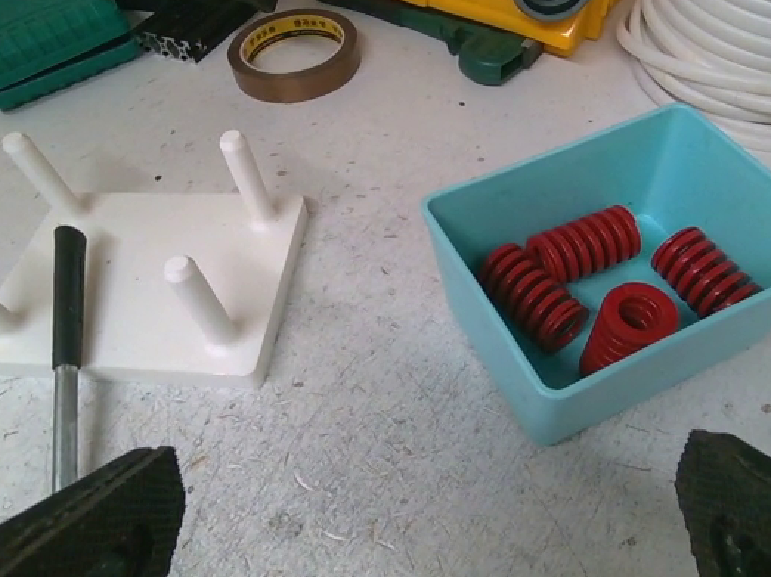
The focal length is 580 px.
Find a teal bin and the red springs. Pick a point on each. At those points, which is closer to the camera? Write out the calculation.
Teal bin: pixel (538, 405), depth: about 20.5 cm
Red springs: pixel (587, 244), depth: about 28.5 cm
Comparison: 20.5 < 28.5
Answer: teal bin
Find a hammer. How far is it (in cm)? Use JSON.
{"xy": [68, 287], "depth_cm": 28.8}
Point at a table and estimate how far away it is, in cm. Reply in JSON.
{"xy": [389, 495], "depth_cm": 24.5}
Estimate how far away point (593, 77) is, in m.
0.410
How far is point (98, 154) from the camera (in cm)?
39.8
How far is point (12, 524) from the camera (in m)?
0.065
